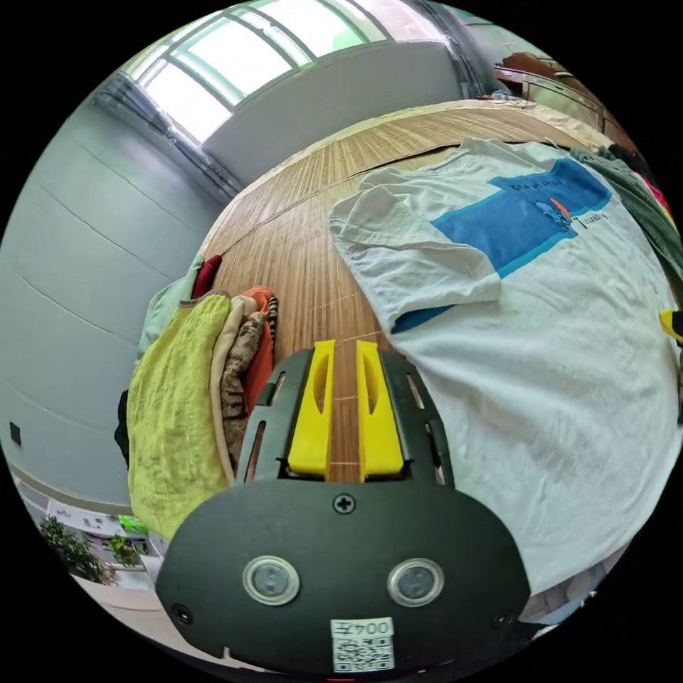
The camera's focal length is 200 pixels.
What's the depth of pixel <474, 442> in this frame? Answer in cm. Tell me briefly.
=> Pixel <474, 442> sits 16.5 cm from the camera.
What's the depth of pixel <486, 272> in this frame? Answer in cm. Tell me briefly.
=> Pixel <486, 272> sits 21.2 cm from the camera.
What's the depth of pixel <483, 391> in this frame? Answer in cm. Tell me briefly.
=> Pixel <483, 391> sits 17.2 cm from the camera.
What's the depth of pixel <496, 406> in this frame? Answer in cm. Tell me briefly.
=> Pixel <496, 406> sits 16.3 cm from the camera.
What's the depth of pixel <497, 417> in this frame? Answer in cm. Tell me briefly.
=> Pixel <497, 417> sits 16.2 cm from the camera.
